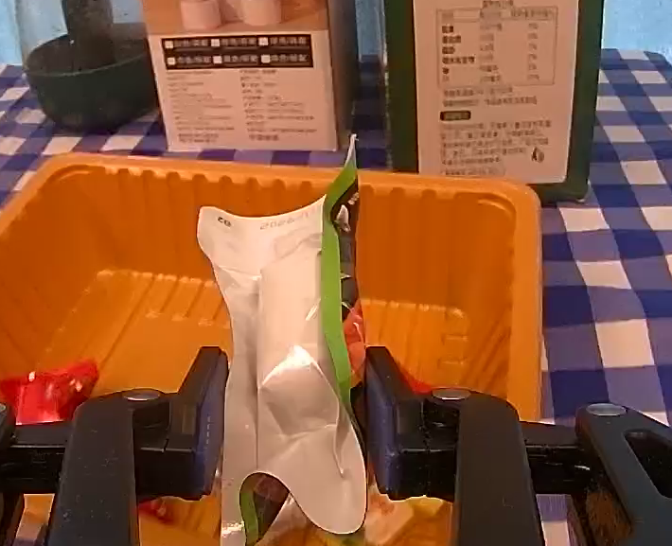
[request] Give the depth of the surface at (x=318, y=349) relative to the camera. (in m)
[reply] 0.138
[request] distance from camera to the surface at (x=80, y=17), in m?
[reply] 0.518
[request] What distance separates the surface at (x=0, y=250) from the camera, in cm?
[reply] 33.4
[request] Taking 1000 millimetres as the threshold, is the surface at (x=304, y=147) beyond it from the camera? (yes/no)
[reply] no
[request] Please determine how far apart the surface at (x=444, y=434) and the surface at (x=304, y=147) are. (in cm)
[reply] 43.0
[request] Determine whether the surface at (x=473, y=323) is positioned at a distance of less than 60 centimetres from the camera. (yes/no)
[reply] yes
